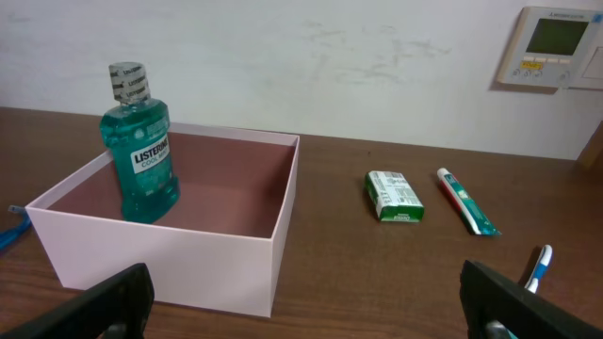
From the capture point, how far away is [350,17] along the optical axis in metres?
0.519

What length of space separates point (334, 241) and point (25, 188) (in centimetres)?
40.7

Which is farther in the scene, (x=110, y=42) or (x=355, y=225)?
(x=110, y=42)

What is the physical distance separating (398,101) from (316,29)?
0.205m

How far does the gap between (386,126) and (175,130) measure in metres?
0.406

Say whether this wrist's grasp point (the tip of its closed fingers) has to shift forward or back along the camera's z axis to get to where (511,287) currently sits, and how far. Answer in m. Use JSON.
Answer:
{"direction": "back", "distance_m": 0.021}

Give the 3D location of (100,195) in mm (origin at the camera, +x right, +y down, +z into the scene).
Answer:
(-199, 27, 304)

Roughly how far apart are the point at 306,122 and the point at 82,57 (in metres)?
0.448

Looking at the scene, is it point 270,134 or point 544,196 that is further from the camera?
point 544,196

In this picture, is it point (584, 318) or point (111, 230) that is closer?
point (111, 230)

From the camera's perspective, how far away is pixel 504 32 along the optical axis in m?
0.517

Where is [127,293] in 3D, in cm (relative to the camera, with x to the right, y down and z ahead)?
(-4.6, 3.4, 8.2)

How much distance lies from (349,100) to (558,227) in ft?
1.247

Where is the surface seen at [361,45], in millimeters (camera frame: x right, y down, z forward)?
(111, -218, 541)

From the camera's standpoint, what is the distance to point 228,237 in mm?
216

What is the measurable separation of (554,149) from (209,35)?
2.359 feet

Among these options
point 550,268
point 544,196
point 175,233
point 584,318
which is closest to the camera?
point 175,233

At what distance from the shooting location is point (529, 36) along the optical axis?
1.639ft

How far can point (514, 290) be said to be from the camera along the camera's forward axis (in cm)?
7.3

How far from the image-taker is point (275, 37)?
1.776ft

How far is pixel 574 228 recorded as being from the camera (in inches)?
16.49

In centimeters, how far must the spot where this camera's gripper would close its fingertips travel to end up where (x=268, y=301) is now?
17.4

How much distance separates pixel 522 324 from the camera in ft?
0.224

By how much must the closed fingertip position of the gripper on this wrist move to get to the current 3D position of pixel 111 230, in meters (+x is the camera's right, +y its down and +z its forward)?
(-0.139, 0.011, 0.131)

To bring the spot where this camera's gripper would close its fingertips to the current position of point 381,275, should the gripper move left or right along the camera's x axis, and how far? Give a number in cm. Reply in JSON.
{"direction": "right", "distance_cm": 8.6}

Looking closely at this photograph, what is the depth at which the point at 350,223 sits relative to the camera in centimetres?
38.8

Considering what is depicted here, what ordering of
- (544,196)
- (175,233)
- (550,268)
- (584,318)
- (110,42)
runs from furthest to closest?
1. (110,42)
2. (544,196)
3. (550,268)
4. (584,318)
5. (175,233)
